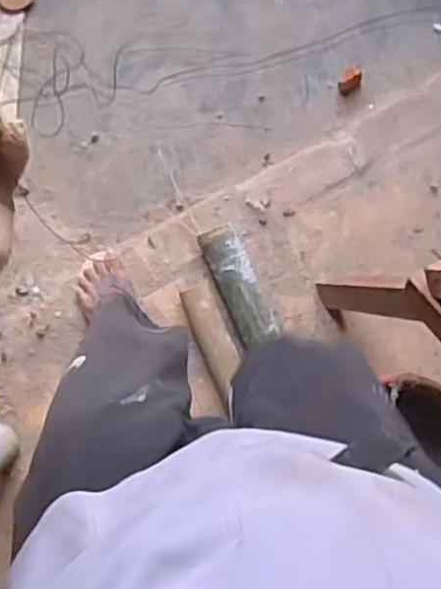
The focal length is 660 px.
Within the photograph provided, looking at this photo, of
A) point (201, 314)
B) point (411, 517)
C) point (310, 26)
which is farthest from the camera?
point (310, 26)

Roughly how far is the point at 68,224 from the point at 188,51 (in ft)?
1.317

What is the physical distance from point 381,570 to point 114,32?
1.215 metres

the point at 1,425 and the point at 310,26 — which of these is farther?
the point at 310,26

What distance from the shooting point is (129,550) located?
11.89 inches

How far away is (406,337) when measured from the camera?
1296 millimetres

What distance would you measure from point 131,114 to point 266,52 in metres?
0.290

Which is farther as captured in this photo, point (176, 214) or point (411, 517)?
point (176, 214)

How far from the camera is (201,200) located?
125.7 centimetres

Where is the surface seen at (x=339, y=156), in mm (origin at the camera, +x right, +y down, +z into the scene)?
(218, -251, 1270)

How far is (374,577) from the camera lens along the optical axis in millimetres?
243

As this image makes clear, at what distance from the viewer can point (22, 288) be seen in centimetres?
122.2

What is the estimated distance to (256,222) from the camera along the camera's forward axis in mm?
1245

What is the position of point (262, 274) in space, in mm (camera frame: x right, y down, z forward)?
(76, -34, 1247)

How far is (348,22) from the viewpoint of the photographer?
135.2 cm

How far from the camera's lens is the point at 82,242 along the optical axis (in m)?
1.257

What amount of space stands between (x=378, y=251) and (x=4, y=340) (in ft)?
2.369

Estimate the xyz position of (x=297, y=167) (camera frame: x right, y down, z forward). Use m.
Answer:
(0.143, -0.231, 1.276)

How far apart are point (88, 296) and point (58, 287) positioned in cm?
7.2

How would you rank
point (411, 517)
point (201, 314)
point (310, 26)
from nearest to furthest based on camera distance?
point (411, 517), point (201, 314), point (310, 26)

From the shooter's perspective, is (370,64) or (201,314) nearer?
(201,314)

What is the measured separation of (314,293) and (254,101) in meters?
0.390

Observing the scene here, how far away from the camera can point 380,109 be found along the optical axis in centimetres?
128.5
